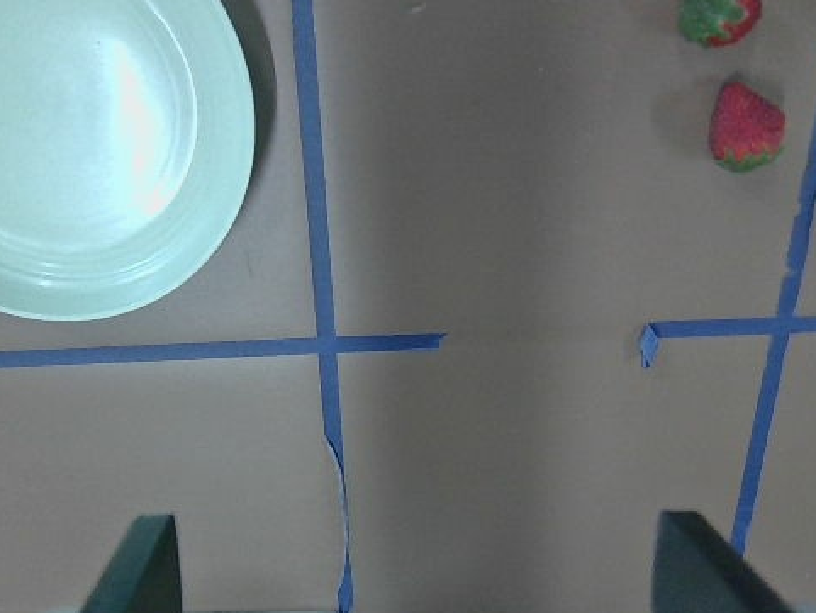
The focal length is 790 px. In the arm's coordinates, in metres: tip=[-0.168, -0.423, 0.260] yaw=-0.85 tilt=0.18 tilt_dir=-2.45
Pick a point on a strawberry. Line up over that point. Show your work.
Strawberry: at (720, 0)
Going straight down, the gripper lands at: (393, 223)
Gap right in the picture ≈ 0.133 m
Gap up in the picture ≈ 0.098 m
Picture right, in the arm's axes = (cos(yaw), sin(yaw)) = (cos(-0.85), sin(-0.85)) = (0.660, -0.751)
Picture up, in the arm's axes = (-sin(yaw), cos(yaw)) = (0.751, 0.660)
Move = gap right × picture right + gap up × picture up = 0.133 × (0.660, -0.751) + 0.098 × (0.751, 0.660) = (0.161, -0.035) m
New position = tip + move = (-0.168, -0.423) + (0.161, -0.035) = (-0.007, -0.458) m
Distance to move = √(0.161² + (-0.035)²) = 0.165 m
Already lined up (within 0.02 m)? 0.165 ≥ 0.02, so no
